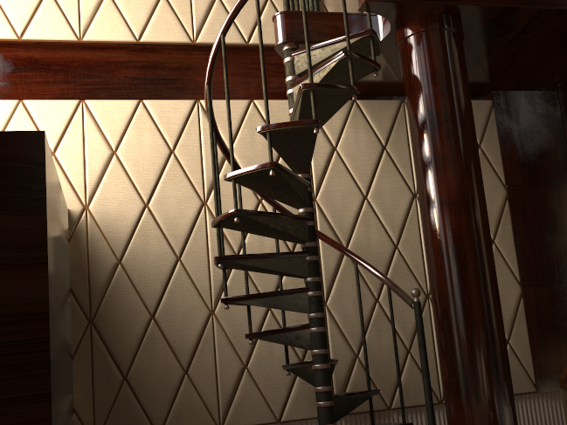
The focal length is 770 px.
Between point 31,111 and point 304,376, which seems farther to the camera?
point 31,111

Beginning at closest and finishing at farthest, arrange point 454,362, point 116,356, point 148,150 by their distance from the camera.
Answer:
point 454,362
point 116,356
point 148,150

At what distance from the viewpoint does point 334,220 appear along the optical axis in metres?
4.30

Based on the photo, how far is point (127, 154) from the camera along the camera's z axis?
13.7ft

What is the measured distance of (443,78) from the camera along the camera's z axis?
3.57 metres

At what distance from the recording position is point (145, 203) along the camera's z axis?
4136mm

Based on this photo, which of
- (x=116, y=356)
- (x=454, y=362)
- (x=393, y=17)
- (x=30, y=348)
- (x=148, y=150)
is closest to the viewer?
(x=30, y=348)

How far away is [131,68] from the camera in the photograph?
4384 millimetres

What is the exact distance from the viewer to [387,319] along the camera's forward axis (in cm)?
423

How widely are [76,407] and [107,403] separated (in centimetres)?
15

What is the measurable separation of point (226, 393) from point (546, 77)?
103 inches

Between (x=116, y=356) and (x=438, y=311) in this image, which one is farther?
(x=116, y=356)

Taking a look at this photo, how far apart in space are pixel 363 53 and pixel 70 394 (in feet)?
7.02

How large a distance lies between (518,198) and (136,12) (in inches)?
96.3

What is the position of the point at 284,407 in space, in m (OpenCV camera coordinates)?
(0.01, 1.01, 4.03)

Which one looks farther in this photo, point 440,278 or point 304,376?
point 304,376

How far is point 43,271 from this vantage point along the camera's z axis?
2765 millimetres

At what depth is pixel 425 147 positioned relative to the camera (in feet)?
11.7

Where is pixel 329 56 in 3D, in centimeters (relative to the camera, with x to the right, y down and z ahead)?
(23, -76, 375)

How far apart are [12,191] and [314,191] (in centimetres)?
189

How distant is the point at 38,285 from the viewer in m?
2.75

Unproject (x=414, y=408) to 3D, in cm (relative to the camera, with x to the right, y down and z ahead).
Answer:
(71, 107, 416)

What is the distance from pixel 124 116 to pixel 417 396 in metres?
2.18
